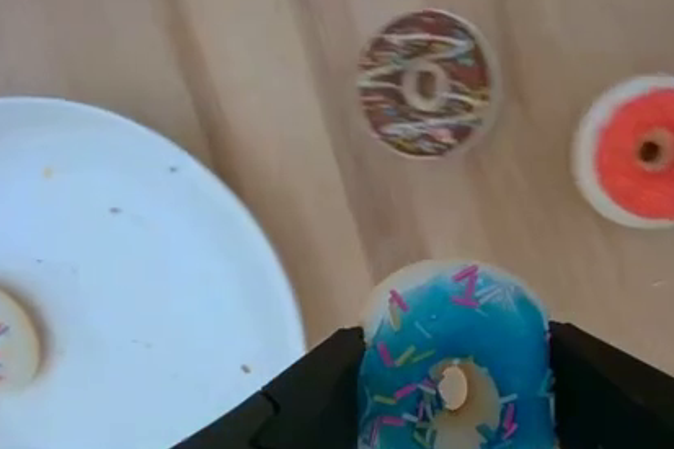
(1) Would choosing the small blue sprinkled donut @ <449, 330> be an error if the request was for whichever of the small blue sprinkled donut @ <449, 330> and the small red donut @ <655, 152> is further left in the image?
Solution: No
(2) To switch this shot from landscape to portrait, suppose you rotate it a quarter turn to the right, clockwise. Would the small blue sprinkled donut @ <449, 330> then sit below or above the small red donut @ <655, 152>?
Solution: Above
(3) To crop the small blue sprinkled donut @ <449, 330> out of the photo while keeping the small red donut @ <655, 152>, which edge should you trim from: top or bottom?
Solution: Bottom
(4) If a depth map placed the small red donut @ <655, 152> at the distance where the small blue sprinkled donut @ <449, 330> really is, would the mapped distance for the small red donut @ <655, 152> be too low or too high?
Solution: Too low
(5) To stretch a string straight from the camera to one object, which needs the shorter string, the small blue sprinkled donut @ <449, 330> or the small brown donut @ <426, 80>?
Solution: The small blue sprinkled donut
